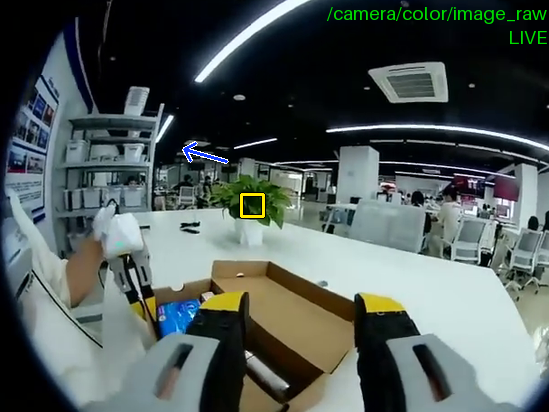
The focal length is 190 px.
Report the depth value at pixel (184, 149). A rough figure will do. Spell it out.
five hundred twenty-four centimetres
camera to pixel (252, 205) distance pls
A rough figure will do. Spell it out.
eighty-three centimetres
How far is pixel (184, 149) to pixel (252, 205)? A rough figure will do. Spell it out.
five hundred forty-six centimetres
